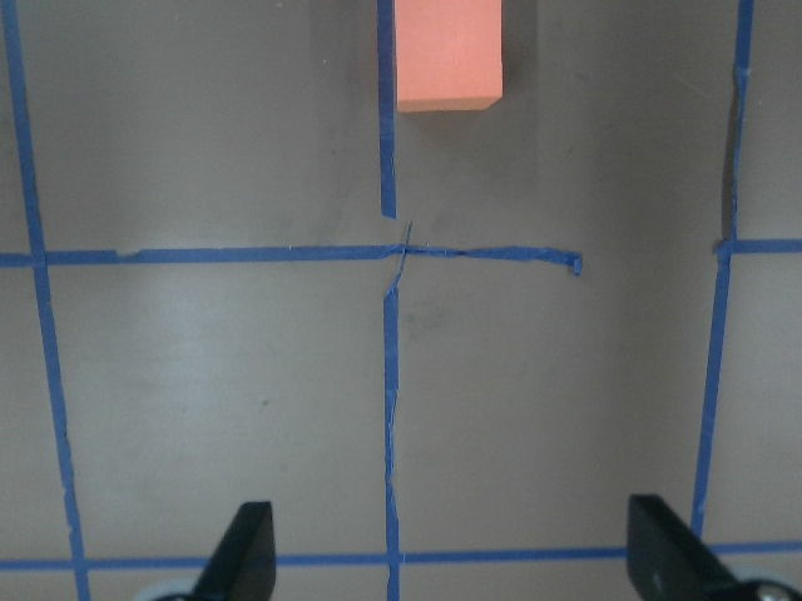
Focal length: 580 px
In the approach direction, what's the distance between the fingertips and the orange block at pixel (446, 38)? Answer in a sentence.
For the fingertips to be even with the orange block at pixel (446, 38), the arm must advance 7.3 inches.

